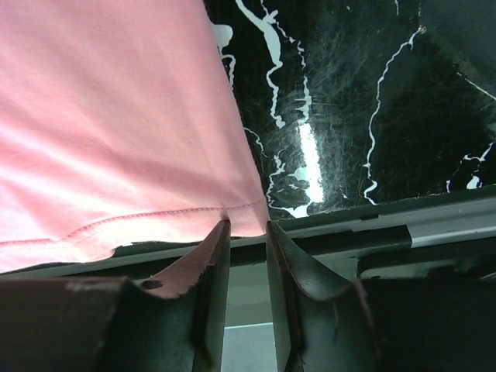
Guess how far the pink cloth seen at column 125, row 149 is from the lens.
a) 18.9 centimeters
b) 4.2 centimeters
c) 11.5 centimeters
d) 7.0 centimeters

c

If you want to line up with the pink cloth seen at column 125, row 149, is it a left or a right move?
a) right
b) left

b

